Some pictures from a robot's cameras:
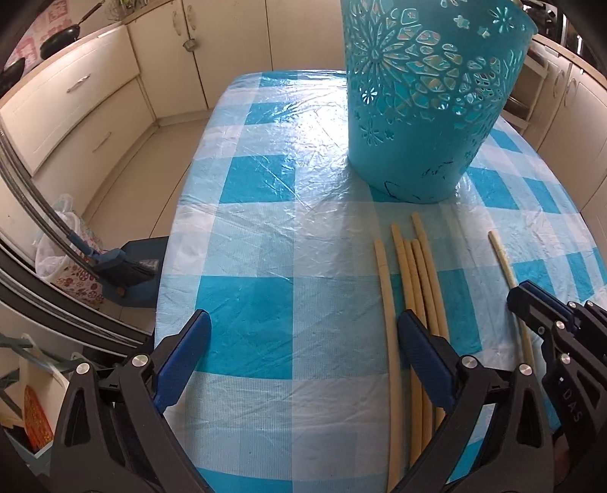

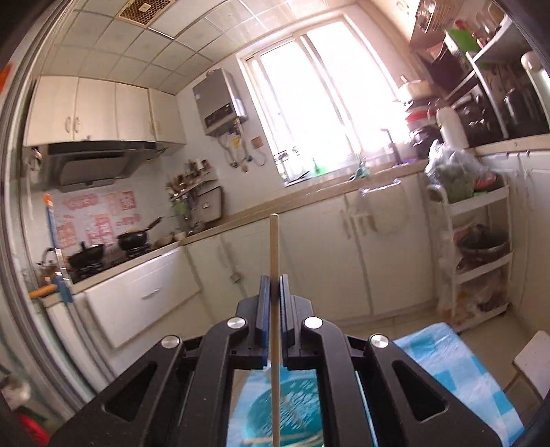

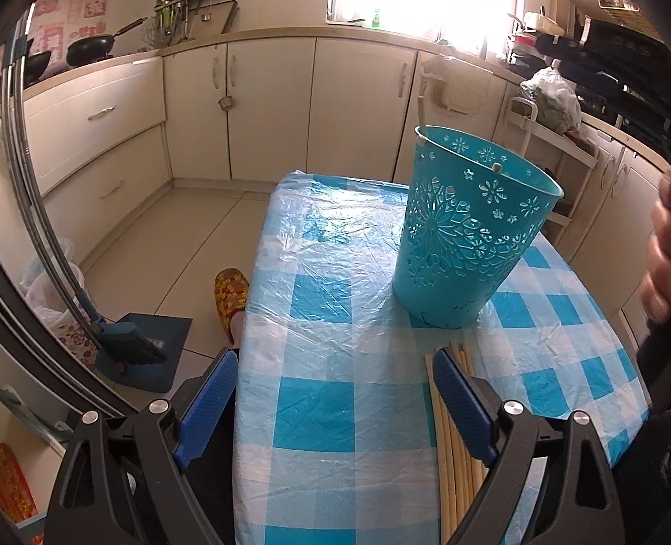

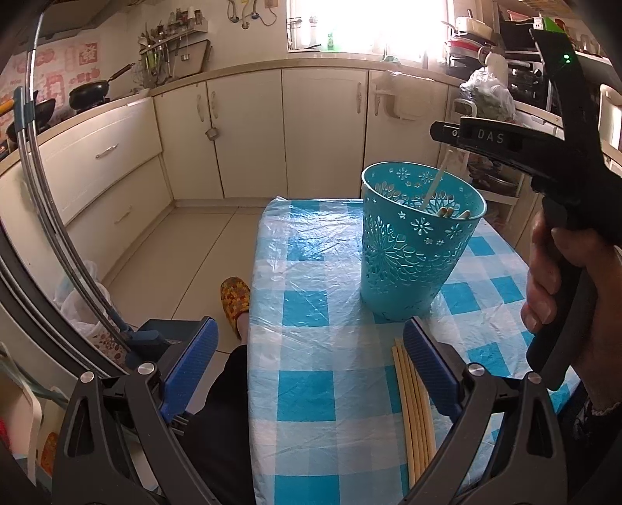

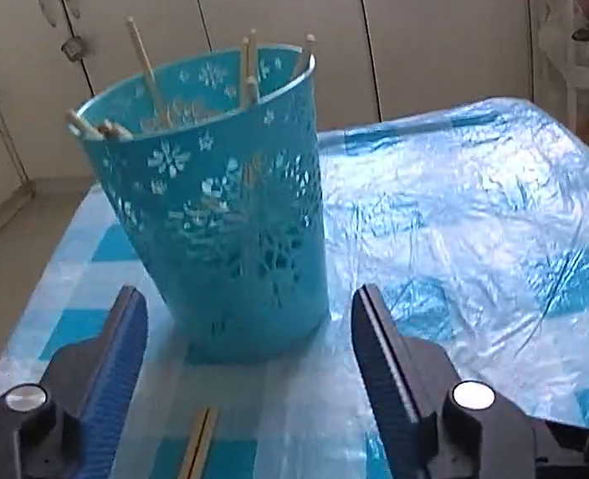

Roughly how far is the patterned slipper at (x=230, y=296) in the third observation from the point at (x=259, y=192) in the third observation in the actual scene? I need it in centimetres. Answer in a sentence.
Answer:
The Euclidean distance from the patterned slipper at (x=230, y=296) in the third observation to the point at (x=259, y=192) in the third observation measures 74.4 cm.
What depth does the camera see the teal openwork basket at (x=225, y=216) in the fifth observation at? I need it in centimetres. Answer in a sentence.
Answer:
Seen from the camera, the teal openwork basket at (x=225, y=216) in the fifth observation lies at a depth of 23.7 cm.
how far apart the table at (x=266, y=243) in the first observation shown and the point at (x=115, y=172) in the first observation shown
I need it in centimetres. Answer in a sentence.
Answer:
The straight-line distance between the table at (x=266, y=243) in the first observation shown and the point at (x=115, y=172) in the first observation shown is 121.1 cm.
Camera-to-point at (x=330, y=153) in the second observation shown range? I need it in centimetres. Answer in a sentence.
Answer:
Looking through the camera, the point at (x=330, y=153) in the second observation shown is about 145.2 cm away.
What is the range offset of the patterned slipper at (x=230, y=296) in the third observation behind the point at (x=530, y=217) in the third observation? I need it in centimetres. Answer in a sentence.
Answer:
The range offset of the patterned slipper at (x=230, y=296) in the third observation beyond the point at (x=530, y=217) in the third observation is 49.0 cm.
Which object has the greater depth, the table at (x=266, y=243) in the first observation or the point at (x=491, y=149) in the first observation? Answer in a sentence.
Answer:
Of the table at (x=266, y=243) in the first observation and the point at (x=491, y=149) in the first observation, the more remote from the camera is the point at (x=491, y=149) in the first observation.
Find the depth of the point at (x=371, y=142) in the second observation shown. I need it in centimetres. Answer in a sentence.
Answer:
Seen from the camera, the point at (x=371, y=142) in the second observation shown lies at a depth of 132.7 cm.
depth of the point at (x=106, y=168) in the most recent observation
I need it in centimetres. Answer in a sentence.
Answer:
Looking through the camera, the point at (x=106, y=168) in the most recent observation is about 22.9 cm away.
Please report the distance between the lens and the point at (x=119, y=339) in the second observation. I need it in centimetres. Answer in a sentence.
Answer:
Seen from the camera, the point at (x=119, y=339) in the second observation lies at a depth of 74.8 cm.
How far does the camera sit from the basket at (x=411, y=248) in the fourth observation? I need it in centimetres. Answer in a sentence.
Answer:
Along the camera's viewing axis, the basket at (x=411, y=248) in the fourth observation is 19.3 cm out.
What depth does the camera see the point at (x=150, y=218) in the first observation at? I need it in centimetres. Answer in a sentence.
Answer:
The distance between the lens and the point at (x=150, y=218) in the first observation is 72.5 cm.
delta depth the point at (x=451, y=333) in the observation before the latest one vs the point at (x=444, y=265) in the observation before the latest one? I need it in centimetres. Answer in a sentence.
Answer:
With the point at (x=444, y=265) in the observation before the latest one set to zero depth, the point at (x=451, y=333) in the observation before the latest one sits at 4.7 cm.
